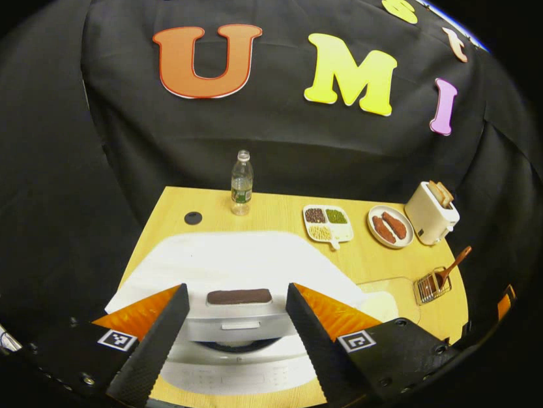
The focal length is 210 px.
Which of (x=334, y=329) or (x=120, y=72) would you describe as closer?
(x=334, y=329)

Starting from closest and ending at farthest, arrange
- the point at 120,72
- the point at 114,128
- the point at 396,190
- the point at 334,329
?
the point at 334,329
the point at 120,72
the point at 114,128
the point at 396,190

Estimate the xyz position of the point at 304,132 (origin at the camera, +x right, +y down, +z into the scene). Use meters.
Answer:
(0.108, -0.255, 0.617)

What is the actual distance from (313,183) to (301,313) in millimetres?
671

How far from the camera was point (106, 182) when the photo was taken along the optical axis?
0.55m

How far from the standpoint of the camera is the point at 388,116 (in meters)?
0.59

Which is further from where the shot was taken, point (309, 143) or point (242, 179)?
point (309, 143)

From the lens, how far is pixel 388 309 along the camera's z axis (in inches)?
14.68

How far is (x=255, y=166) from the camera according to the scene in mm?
679

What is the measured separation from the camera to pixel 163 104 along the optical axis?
1.636ft

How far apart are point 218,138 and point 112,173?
406 millimetres

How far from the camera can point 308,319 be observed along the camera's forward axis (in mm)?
105

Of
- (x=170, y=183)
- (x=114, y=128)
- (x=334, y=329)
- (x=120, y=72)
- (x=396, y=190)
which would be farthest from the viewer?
(x=396, y=190)

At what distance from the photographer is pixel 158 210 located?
557mm

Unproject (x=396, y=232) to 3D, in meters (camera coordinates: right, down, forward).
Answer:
(0.414, 0.103, 0.593)

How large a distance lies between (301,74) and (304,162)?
330 mm

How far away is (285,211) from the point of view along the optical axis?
24.59 inches

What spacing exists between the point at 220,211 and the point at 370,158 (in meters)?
0.58

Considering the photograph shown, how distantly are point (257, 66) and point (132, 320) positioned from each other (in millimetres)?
647

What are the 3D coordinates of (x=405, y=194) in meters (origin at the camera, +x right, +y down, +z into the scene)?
(0.648, -0.050, 0.847)

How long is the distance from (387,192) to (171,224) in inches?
34.21

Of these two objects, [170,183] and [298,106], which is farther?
[170,183]

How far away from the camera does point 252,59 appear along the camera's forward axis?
1.479ft
